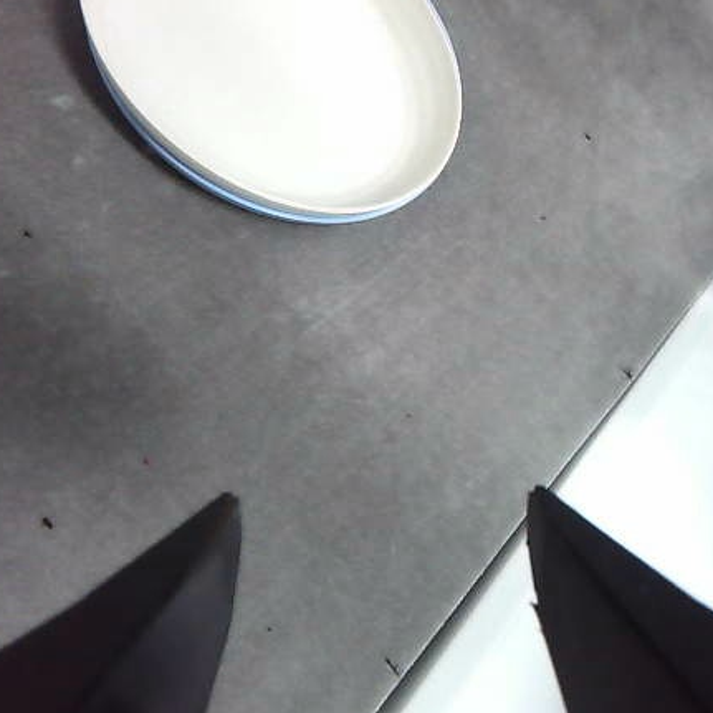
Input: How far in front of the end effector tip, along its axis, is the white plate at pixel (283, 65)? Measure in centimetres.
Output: Approximately 33 centimetres.
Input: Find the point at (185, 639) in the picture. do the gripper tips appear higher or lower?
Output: In the picture, the gripper tips appear higher than the point at (185, 639).
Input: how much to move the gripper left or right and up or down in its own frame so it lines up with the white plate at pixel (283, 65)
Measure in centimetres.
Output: Move 6 centimetres left and 6 centimetres up.
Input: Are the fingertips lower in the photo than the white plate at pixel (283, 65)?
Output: Yes.
